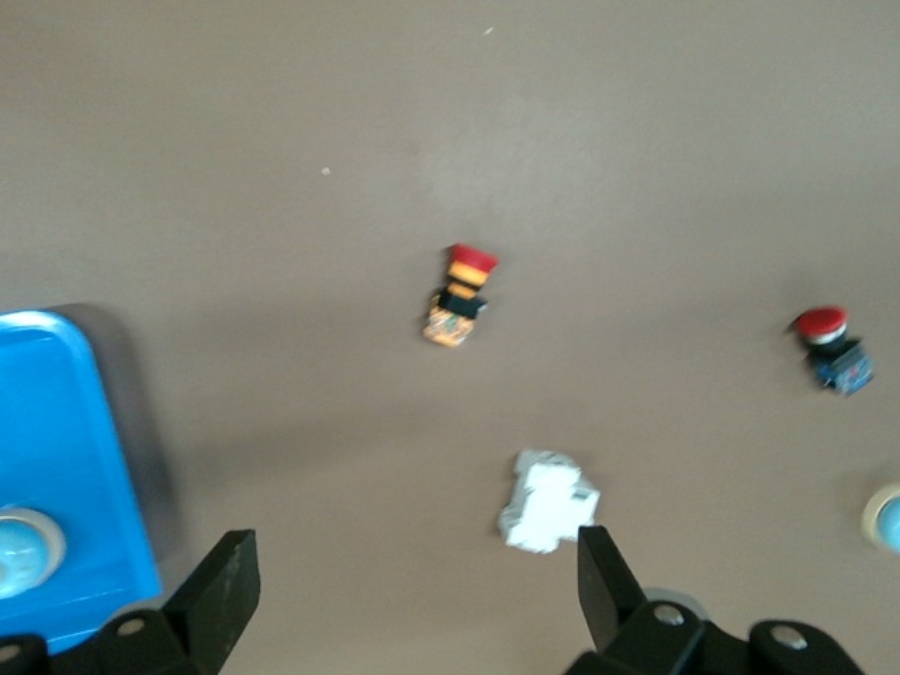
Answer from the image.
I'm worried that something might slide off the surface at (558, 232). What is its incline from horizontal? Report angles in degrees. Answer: 0 deg.
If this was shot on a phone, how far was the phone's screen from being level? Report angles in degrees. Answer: 13 deg.
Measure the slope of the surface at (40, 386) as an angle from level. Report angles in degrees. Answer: 1 deg.
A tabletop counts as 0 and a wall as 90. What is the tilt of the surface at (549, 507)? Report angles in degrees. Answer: 2 deg.
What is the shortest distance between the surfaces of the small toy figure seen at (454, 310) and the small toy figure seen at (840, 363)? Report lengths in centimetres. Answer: 29 cm.
